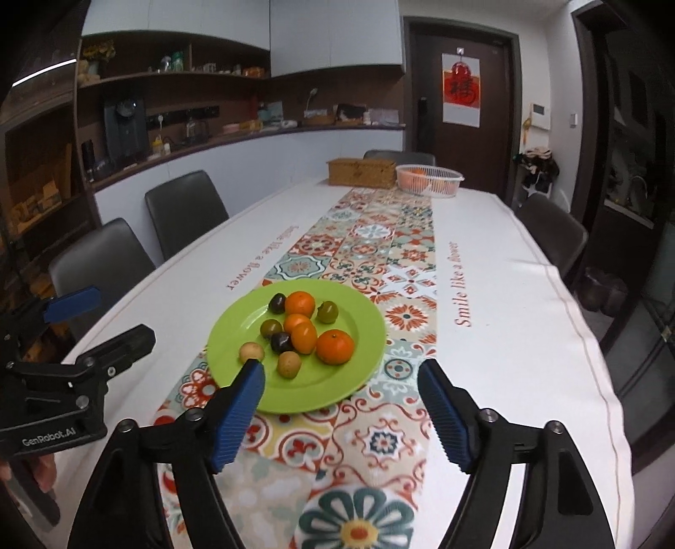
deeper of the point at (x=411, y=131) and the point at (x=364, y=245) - the point at (x=411, y=131)
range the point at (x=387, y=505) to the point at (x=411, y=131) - 7.4 ft
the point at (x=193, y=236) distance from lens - 3.2 ft
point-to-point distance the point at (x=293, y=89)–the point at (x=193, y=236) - 5.6 ft
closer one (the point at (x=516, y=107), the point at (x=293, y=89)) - the point at (x=516, y=107)
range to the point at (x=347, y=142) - 5.6 ft
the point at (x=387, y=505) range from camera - 0.5 ft
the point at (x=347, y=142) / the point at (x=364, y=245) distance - 5.1 ft
